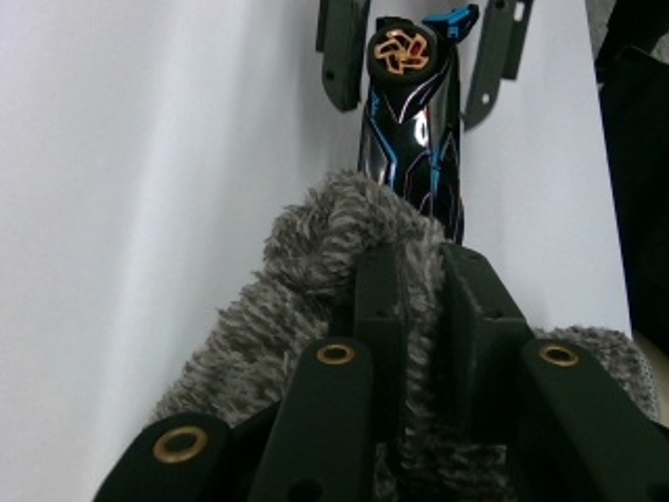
<question>How far away does the toy @ <410, 116> sit from the point where this was shot? Report lengths in m. Digits only.</question>
<answer>0.118</answer>
<question>Which is at less depth: point <118, 252> or point <412, 442>?</question>
<answer>point <412, 442></answer>
<question>what is distance of point <481, 295> to the camera
Report lengths in m. Digits only.</question>
<answer>0.078</answer>
<question>Give me the depth of point <498, 76>. Report lengths in m. Digits only.</question>
<answer>0.138</answer>
